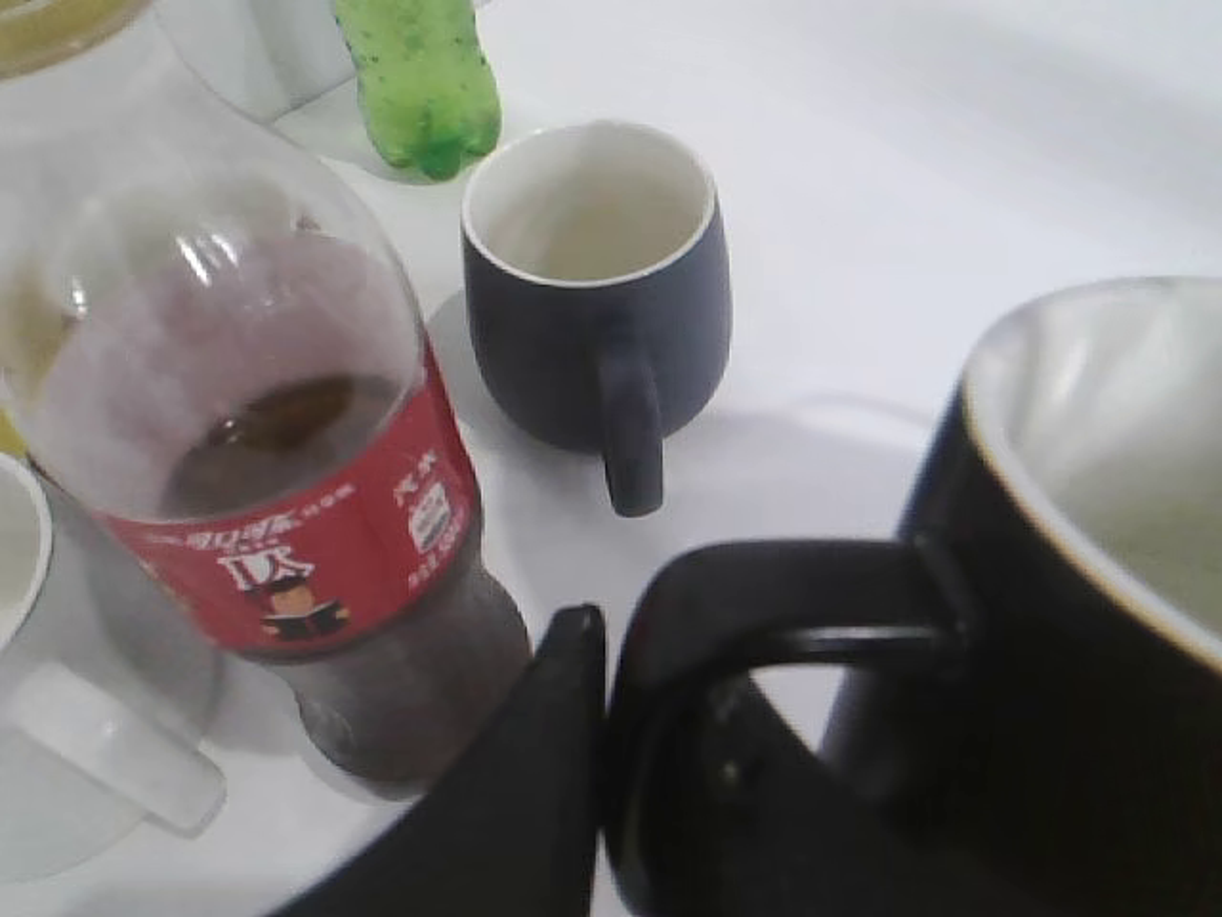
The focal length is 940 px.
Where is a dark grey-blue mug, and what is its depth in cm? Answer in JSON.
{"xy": [602, 287], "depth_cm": 25.7}
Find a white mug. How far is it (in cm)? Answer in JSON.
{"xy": [77, 726], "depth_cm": 20.8}
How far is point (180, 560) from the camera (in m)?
0.145
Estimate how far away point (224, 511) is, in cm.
13.9
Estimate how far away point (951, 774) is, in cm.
9.3
